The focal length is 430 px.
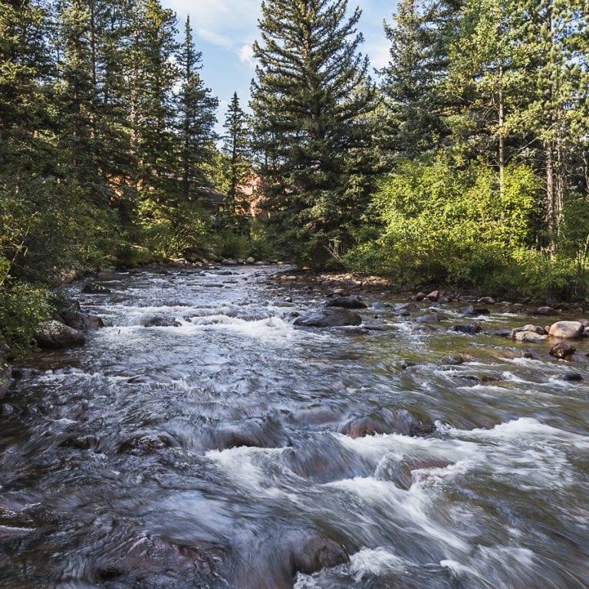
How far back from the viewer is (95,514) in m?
3.13

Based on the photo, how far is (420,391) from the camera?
608 centimetres

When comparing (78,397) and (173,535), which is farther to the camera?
(78,397)

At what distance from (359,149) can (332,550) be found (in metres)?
21.7

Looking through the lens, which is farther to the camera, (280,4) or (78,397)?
(280,4)

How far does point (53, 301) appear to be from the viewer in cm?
904

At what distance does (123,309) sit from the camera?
12.0 m

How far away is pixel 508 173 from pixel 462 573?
50.2ft

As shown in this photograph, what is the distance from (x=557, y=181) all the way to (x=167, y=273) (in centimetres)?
1886

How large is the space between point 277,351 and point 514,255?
929 cm

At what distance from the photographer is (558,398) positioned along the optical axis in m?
5.80

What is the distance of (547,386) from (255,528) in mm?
5096

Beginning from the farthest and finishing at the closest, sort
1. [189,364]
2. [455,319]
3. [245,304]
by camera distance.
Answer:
[245,304], [455,319], [189,364]

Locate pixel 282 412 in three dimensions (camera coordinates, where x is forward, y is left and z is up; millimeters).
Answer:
(5348, 149, -1481)

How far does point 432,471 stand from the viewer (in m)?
4.04

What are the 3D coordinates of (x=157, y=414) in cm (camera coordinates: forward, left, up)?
(508, 164, -143)

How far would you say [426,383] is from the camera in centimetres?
639

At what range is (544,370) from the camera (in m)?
6.99

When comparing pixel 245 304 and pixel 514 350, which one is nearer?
pixel 514 350

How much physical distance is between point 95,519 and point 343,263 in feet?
61.5

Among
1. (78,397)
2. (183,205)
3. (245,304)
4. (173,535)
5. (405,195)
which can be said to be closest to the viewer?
(173,535)

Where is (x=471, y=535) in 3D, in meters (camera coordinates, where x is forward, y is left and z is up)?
(3.20, -1.33, -1.81)

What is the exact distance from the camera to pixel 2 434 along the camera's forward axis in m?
4.46
